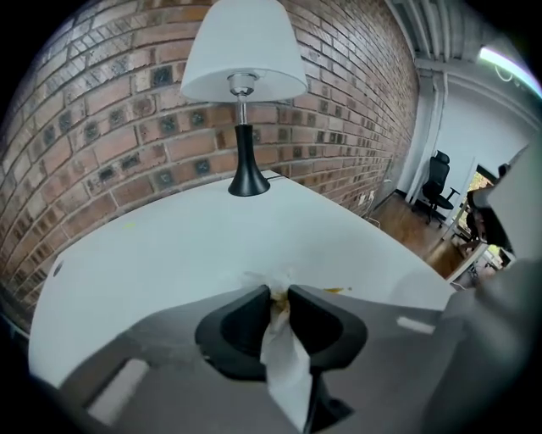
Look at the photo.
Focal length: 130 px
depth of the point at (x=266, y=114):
303 mm
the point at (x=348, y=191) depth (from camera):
807 mm
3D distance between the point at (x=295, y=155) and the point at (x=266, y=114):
177 mm
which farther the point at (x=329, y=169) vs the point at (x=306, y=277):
the point at (x=329, y=169)
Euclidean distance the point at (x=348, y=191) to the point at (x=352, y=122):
450 mm
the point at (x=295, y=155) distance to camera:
433 mm
